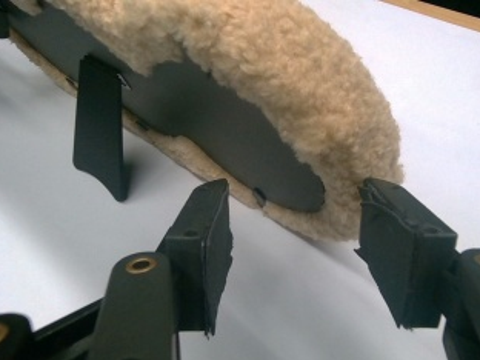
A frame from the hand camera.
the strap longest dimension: 7.6 cm
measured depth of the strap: 20.0 cm
